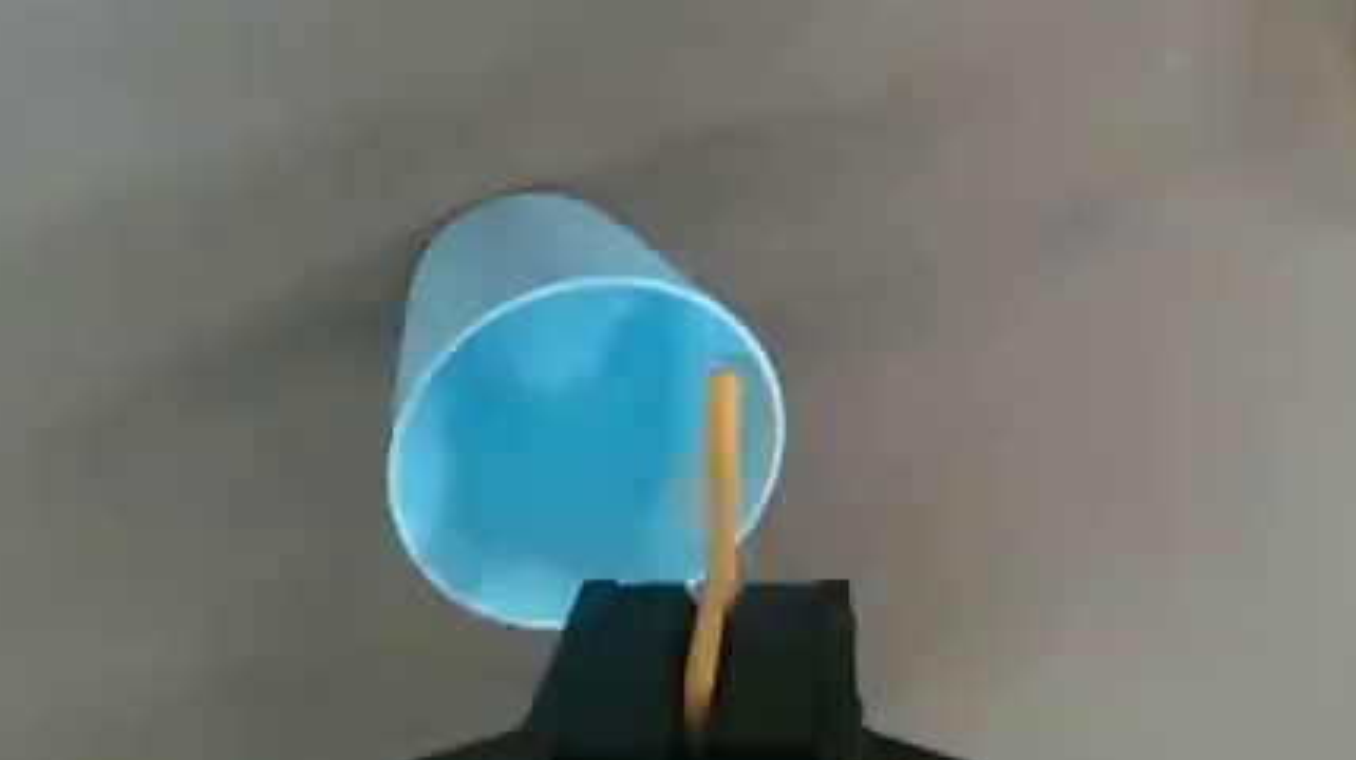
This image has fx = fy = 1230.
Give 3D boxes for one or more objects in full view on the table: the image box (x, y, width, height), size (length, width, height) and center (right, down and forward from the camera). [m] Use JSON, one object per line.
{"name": "blue cup", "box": [387, 193, 399, 434], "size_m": [0.079, 0.073, 0.086], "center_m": [-0.025, -0.003, 0.274]}

